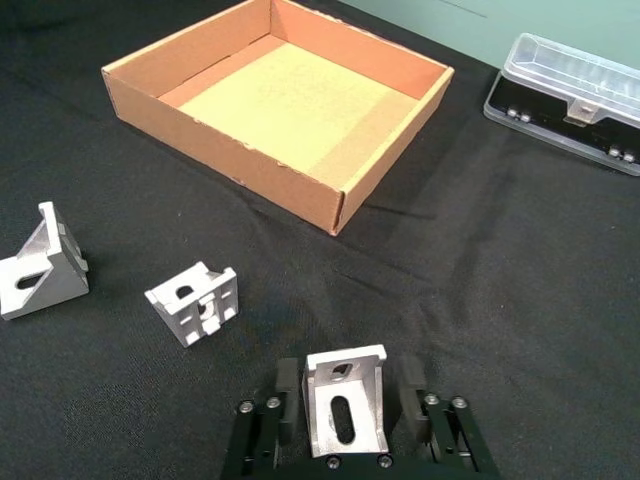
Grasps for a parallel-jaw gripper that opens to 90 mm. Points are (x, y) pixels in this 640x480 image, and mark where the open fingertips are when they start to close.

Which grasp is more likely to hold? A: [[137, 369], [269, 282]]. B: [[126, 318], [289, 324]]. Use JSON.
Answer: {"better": "A", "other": "blocked"}

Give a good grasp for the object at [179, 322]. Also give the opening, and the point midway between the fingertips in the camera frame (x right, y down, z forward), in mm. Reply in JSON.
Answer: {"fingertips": [[157, 362], [252, 282]], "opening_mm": 62, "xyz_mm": [-57, 40, 202]}

